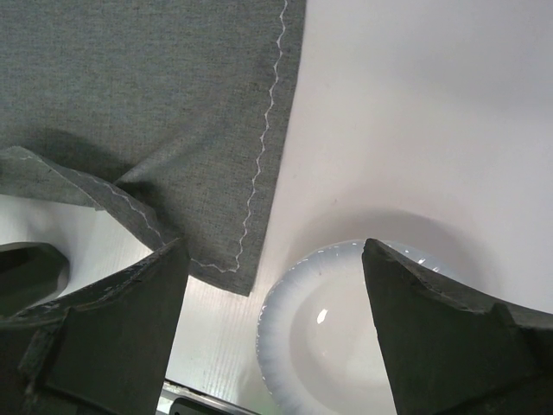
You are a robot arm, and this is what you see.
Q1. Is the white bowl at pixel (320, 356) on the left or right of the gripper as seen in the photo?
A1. Right

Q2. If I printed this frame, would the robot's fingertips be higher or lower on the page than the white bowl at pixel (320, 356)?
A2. Higher

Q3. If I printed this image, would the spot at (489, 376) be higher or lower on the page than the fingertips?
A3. Lower

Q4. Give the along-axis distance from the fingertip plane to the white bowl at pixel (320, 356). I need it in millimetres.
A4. 17 mm

